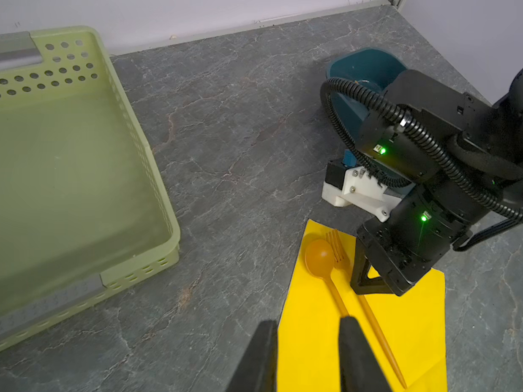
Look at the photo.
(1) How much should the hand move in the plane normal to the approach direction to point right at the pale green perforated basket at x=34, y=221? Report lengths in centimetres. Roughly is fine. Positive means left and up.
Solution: [28, -9]
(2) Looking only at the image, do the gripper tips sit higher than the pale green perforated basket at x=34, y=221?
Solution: no
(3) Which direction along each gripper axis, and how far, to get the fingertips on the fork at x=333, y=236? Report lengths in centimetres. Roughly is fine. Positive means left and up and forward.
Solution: [-4, -15, 24]
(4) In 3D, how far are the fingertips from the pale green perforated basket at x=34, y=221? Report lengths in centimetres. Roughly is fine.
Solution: 36
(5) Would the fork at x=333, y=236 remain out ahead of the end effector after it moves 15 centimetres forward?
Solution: yes
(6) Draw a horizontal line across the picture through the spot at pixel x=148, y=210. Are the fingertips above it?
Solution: no
